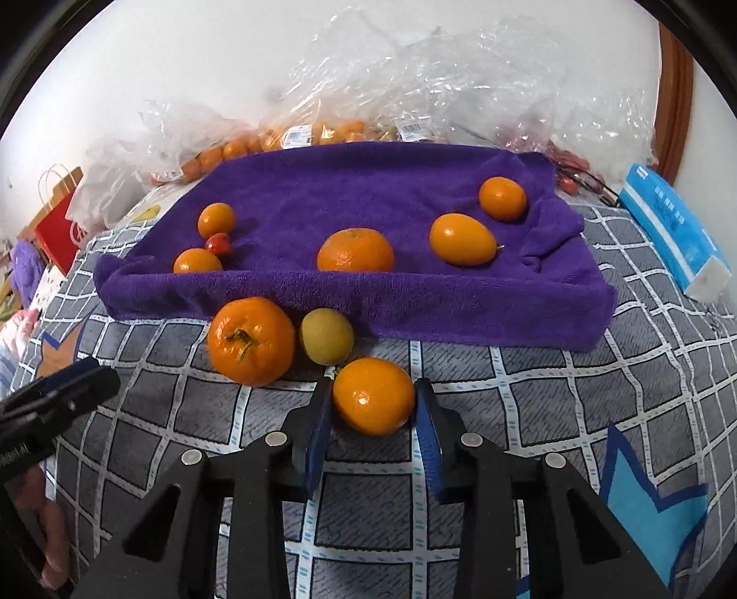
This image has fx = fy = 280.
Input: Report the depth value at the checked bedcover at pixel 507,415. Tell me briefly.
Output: Somewhere near 11 cm.
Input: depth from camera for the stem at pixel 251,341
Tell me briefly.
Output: About 11 cm from the camera.
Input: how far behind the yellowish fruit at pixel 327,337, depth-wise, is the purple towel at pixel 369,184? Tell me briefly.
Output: Estimated 12 cm.
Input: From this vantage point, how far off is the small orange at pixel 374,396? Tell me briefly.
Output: I'd say 10 cm.
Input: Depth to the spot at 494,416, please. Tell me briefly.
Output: I'd estimate 11 cm.
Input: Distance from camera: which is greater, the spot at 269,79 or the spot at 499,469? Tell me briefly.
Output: The spot at 269,79 is the farther one.
